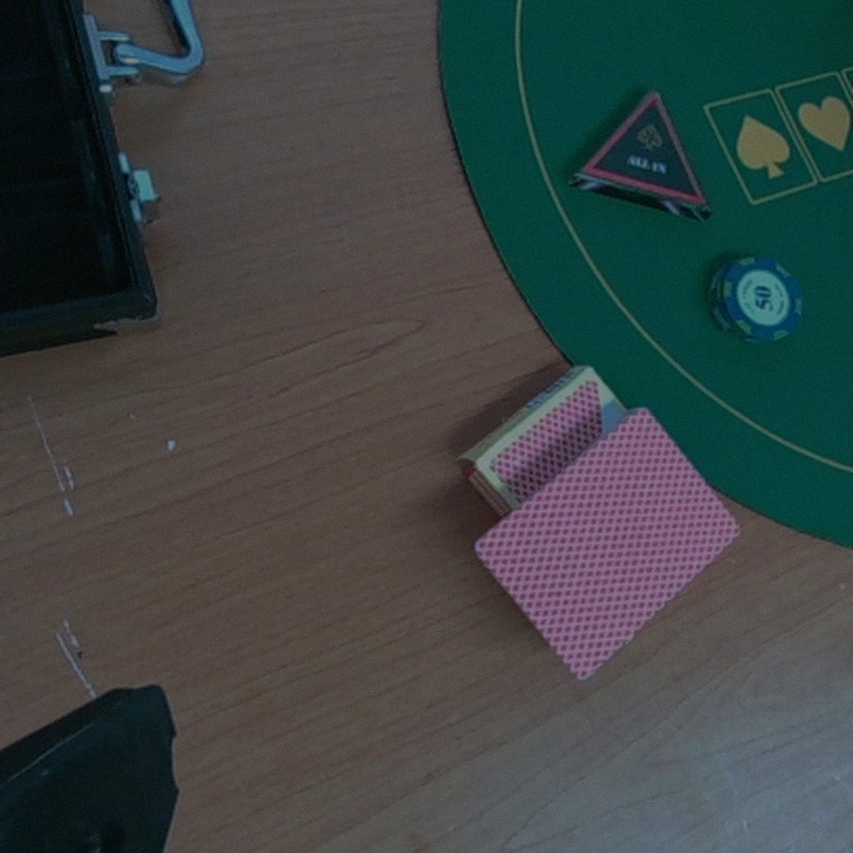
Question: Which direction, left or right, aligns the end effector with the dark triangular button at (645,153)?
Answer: right

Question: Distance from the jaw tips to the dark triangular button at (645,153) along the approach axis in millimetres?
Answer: 324mm

